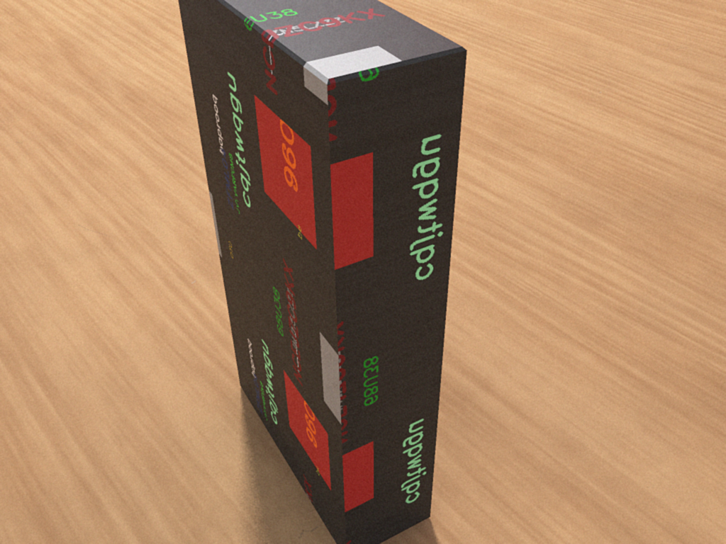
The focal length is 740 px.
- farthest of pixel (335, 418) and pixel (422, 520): pixel (422, 520)
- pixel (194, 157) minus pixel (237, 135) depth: 10.8 in
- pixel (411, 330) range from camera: 8.2 in
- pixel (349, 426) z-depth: 8.6 in
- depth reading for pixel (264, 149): 7.8 in
